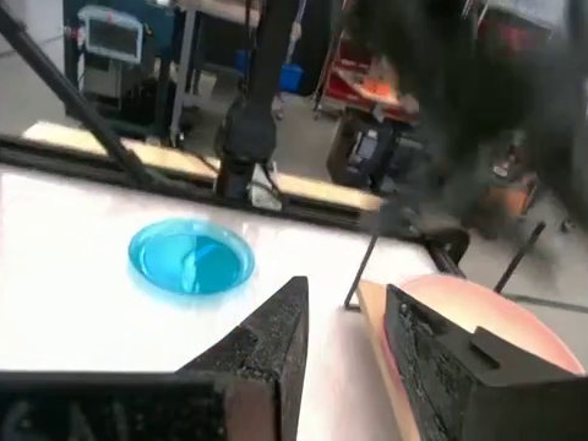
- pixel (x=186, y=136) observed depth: 2.745 m
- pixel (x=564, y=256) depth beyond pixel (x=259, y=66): 2.405 m
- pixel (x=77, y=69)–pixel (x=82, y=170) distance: 2.192 m
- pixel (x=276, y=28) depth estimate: 0.502 m
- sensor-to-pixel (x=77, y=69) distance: 2.365 m
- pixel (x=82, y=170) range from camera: 0.585 m
